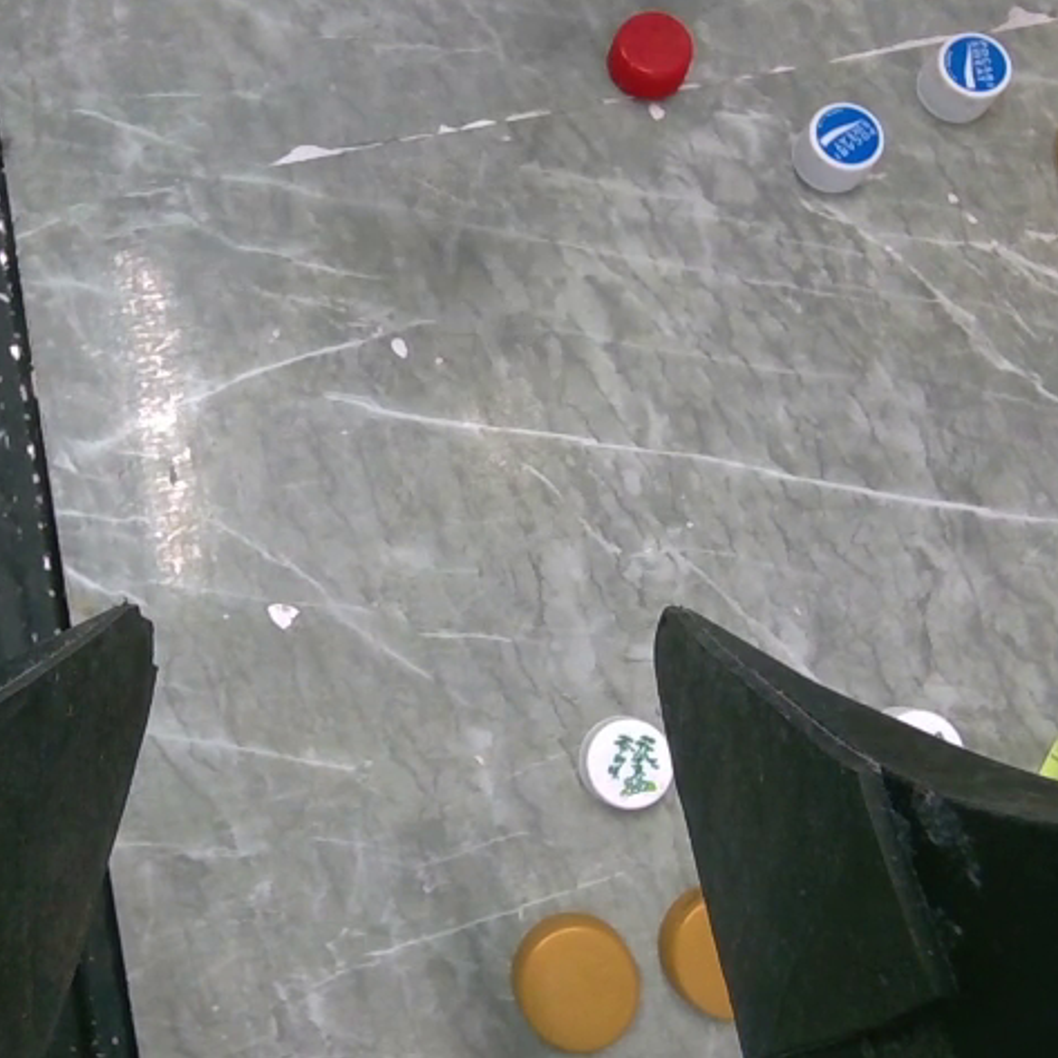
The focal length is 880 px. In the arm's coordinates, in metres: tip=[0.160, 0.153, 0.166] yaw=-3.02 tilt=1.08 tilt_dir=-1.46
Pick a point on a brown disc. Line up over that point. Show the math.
Brown disc: pixel (573, 971)
Where the gripper would land: (409, 668)
Error right in the image ≈ 0.054 m
Error up in the image ≈ -0.095 m
Image right, in the arm's axes = (cos(yaw), sin(yaw)) = (cos(-3.02), sin(-3.02)) = (-0.993, -0.121)
Image up, in the arm's axes = (-sin(yaw), cos(yaw)) = (0.121, -0.993)
Move = error right * image right + error up * image up = 0.054 * (-0.993, -0.121) + (-0.095) * (0.121, -0.993) = (-0.065, 0.088) m
Target = tip + move = (0.160, 0.153) + (-0.065, 0.088) = (0.095, 0.241) m
Length of the move = sqrt((-0.065)^2 + 0.088^2) = 0.109 m
Already lined up (within 0.02 m)? 0.109 >= 0.02, so no
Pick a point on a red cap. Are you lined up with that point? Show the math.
Red cap: pixel (652, 54)
Where the gripper would land: (409, 668)
Error right in the image ≈ 0.091 m
Error up in the image ≈ 0.234 m
Image right, in the arm's axes = (cos(yaw), sin(yaw)) = (cos(-3.02), sin(-3.02)) = (-0.993, -0.121)
Image up, in the arm's axes = (-sin(yaw), cos(yaw)) = (0.121, -0.993)
Move = error right * image right + error up * image up = 0.091 * (-0.993, -0.121) + 0.234 * (0.121, -0.993) = (-0.062, -0.243) m
Target = tip + move = (0.160, 0.153) + (-0.062, -0.243) = (0.098, -0.090) m
Length of the move = sqrt((-0.062)^2 + (-0.243)^2) = 0.251 m
Lined up (within 0.02 m)? 0.251 >= 0.02, so no
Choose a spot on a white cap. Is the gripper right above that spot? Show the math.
White cap: pixel (842, 144)
Where the gripper would land: (409, 668)
Error right in the image ≈ 0.162 m
Error up in the image ≈ 0.196 m
Image right, in the arm's axes = (cos(yaw), sin(yaw)) = (cos(-3.02), sin(-3.02)) = (-0.993, -0.121)
Image up, in the arm's axes = (-sin(yaw), cos(yaw)) = (0.121, -0.993)
Move = error right * image right + error up * image up = 0.162 * (-0.993, -0.121) + 0.196 * (0.121, -0.993) = (-0.137, -0.214) m
Target = tip + move = (0.160, 0.153) + (-0.137, -0.214) = (0.023, -0.061) m
Length of the move = sqrt((-0.137)^2 + (-0.214)^2) = 0.254 m
Lined up (within 0.02 m)? 0.254 >= 0.02, so no
